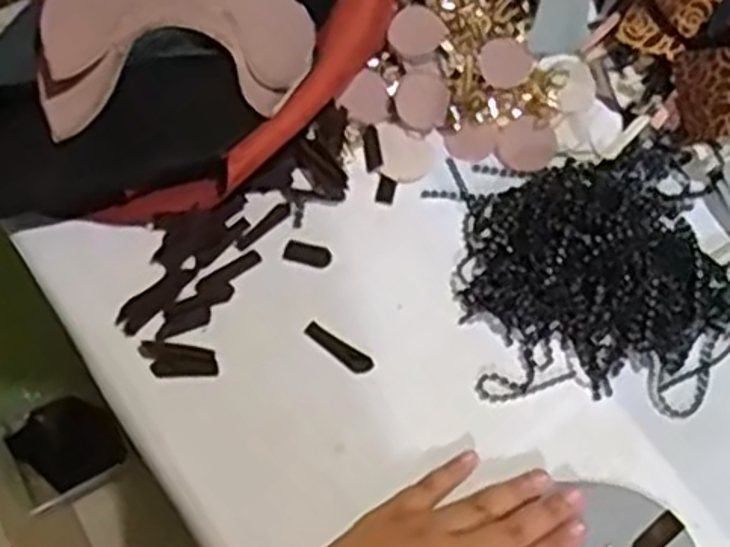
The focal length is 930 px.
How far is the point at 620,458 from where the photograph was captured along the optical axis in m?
0.494

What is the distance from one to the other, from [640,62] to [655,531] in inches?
11.15

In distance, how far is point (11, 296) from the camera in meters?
1.133

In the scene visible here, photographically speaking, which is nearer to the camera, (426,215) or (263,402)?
(263,402)

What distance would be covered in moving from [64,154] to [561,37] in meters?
0.315

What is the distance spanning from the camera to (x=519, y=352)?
0.518 m

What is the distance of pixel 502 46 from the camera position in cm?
59.0

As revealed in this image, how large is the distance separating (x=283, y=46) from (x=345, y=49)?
0.197 feet

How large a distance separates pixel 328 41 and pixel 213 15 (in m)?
0.096

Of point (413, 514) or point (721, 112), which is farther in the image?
point (721, 112)

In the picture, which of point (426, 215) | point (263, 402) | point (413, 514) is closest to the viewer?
point (413, 514)

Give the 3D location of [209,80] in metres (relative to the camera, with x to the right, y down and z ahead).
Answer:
(-0.097, -0.120, 0.580)

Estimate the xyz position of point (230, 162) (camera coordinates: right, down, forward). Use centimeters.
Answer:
(-7.7, -6.3, 53.0)

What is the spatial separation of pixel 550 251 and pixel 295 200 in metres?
0.154

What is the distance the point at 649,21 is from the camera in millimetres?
570

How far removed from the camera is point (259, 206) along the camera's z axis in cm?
55.4

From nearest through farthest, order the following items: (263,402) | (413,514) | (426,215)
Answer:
(413,514) < (263,402) < (426,215)

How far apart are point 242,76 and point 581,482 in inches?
12.30

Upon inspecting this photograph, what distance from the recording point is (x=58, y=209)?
54.8 centimetres

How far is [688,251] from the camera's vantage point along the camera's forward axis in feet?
1.721

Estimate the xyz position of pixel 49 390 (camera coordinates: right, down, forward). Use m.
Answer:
(-0.443, 0.164, 1.305)

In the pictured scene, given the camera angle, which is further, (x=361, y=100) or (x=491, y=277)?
(x=361, y=100)

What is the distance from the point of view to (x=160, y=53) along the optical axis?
0.579 m
